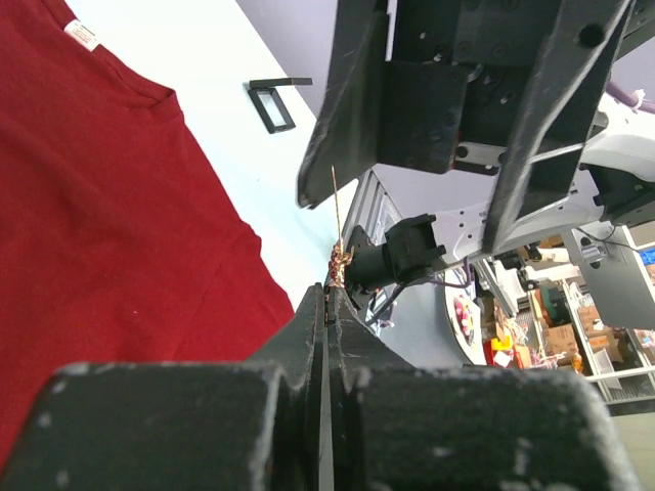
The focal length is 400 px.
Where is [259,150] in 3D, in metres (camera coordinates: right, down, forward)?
(-0.098, -0.133, 0.545)

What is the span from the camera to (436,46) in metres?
0.181

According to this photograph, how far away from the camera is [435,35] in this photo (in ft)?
0.590

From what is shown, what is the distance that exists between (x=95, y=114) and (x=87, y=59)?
0.055 m

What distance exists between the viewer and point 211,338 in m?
0.367

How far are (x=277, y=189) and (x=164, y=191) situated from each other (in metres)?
0.194

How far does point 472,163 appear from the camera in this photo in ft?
0.668

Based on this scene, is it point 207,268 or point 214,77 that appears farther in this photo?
point 214,77

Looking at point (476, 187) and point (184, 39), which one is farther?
point (476, 187)

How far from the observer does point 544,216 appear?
497mm

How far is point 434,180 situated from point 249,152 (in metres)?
0.460

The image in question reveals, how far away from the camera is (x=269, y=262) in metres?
0.479

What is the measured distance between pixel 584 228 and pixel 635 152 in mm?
793

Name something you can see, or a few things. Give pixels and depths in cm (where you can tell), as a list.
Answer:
- tiny white tag [85,34]: 36.0 cm
- T-shirt [103,205]: 32.2 cm
- brooch [340,268]

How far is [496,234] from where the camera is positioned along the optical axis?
12.8 centimetres

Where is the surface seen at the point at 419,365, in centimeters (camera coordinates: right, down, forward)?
(16.1, 21.4, 72.7)

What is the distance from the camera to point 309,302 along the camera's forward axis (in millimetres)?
125

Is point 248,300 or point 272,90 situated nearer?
point 248,300
